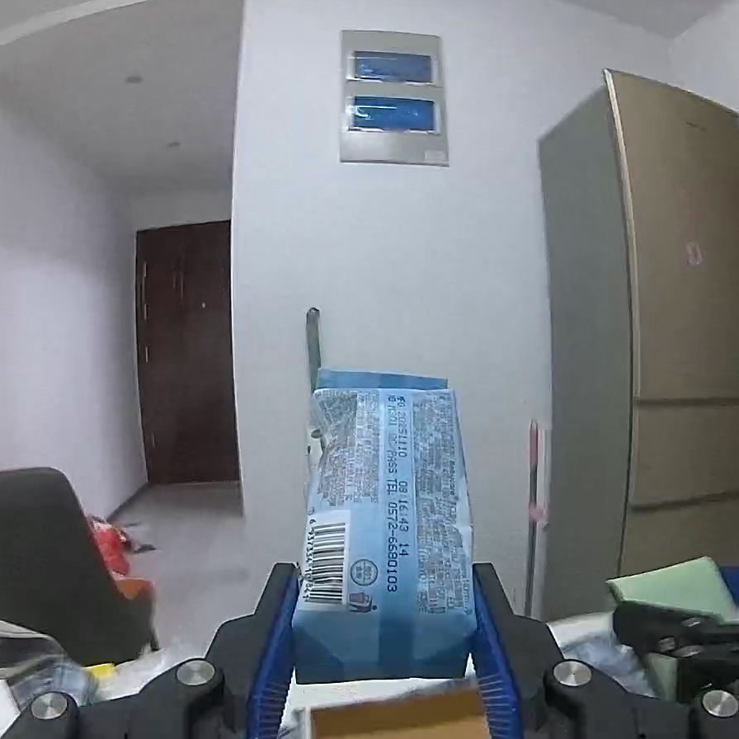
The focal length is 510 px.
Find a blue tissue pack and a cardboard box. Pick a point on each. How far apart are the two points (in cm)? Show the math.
Blue tissue pack: at (385, 601), depth ≈ 10.5 cm
Cardboard box: at (426, 735), depth ≈ 40.3 cm
Gap in the image plane ≈ 23.1 cm
Depth gap = 40.3 - 10.5 = 29.8 cm
Straight-line distance = √(gap in the image plane² + depth gap²) = √(23.1² + 29.8²) = 37.7 cm
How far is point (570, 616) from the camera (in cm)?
142.2
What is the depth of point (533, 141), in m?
1.37
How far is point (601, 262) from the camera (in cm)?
111.7
